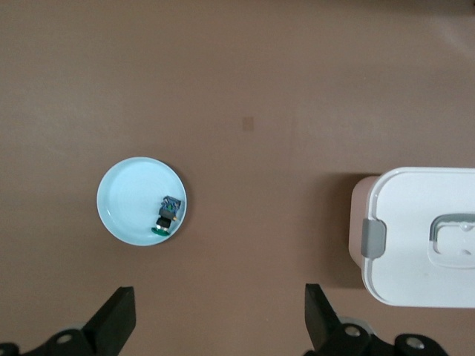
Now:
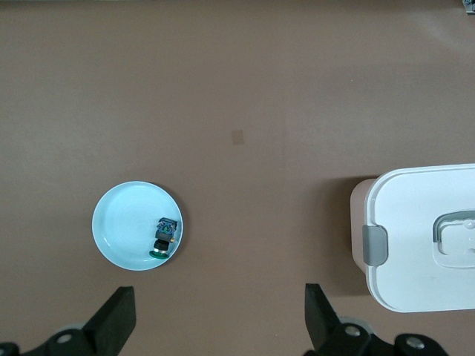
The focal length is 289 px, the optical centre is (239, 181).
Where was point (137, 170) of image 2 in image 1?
[146, 146]
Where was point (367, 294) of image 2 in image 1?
[361, 286]
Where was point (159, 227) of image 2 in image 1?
[164, 204]
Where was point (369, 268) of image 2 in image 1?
[366, 260]
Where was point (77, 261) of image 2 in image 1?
[79, 231]
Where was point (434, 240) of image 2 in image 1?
[430, 239]
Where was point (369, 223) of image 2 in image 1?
[370, 217]
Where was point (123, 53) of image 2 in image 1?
[142, 28]
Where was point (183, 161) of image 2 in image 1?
[192, 142]
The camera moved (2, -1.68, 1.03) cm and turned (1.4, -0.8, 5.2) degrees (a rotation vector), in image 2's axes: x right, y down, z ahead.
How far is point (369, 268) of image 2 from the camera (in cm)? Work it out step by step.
Same point in image 1: (366, 260)
Lens distortion: small
Corrected for the turn = (366, 260) rotated by (-1.4, 0.8, -5.2) degrees = (379, 256)
Shift in y = 256 − 268 = -12 px
Pixels from centre = 256 − 181 = 75 px
Depth = (focal length × move down − pixels from centre × move ahead) / shift = (289 × (-1.68) − 75 × 1.03) / (-12) = (-485.52 − 77.25) / (-12) = -562.77 / (-12) = 46.9 cm
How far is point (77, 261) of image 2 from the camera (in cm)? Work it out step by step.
Same point in image 1: (79, 231)
Lens distortion: small
Corrected for the turn = (79, 231) rotated by (-1.4, 0.8, -5.2) degrees = (89, 252)
Shift in x = 89 − 77 = 12 px
Pixels from centre = 89 − 239 = -150 px
Depth = (focal length × move right − pixels from centre × move ahead) / shift = (289 × 2 − (-150) × 1.03) / 12 = (578 − (-154.5)) / 12 = 732.5 / 12 = 61.0 cm
